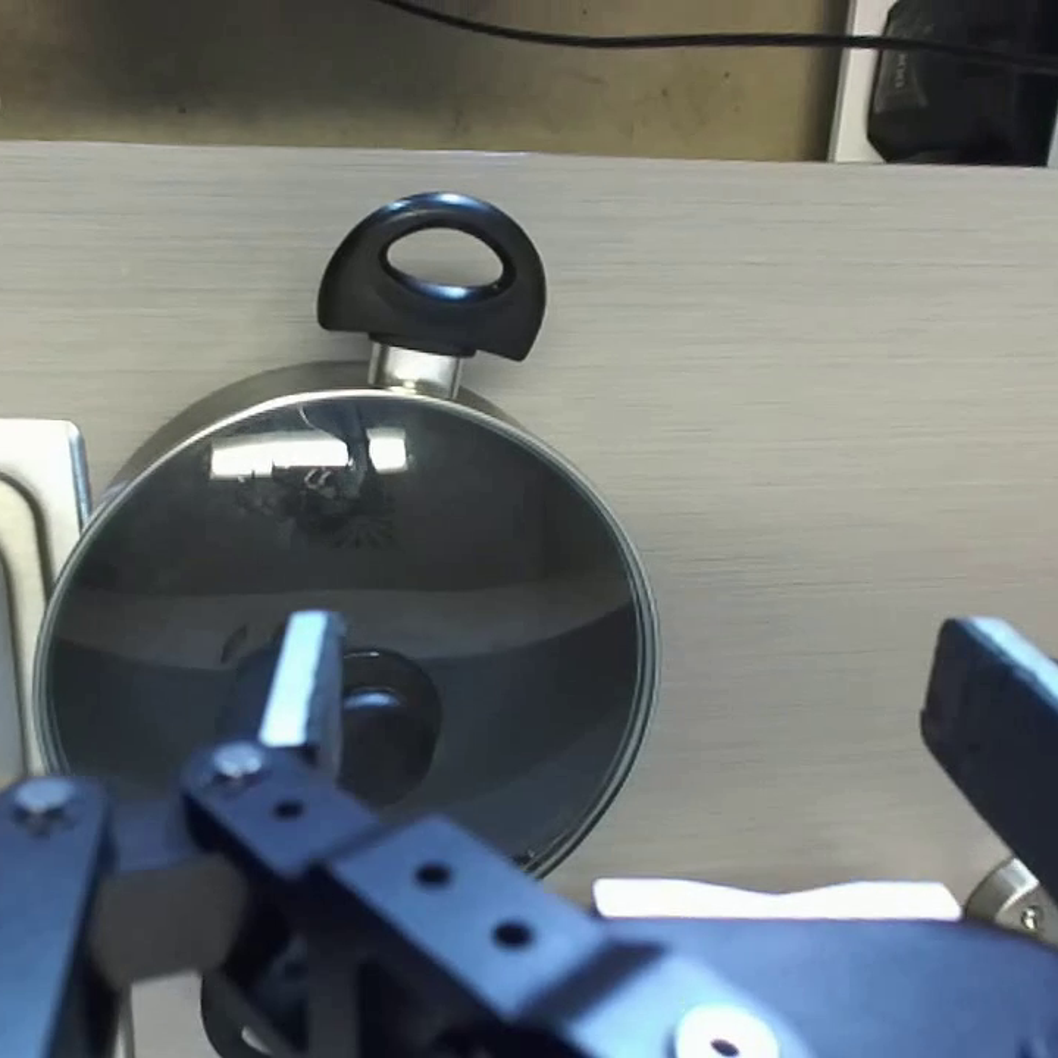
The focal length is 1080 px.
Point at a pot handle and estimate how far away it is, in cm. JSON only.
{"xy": [365, 301], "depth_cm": 39.3}
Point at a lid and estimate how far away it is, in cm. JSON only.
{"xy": [369, 573], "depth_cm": 44.1}
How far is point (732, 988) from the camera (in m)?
0.09
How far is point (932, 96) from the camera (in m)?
1.05
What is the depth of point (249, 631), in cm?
44.8
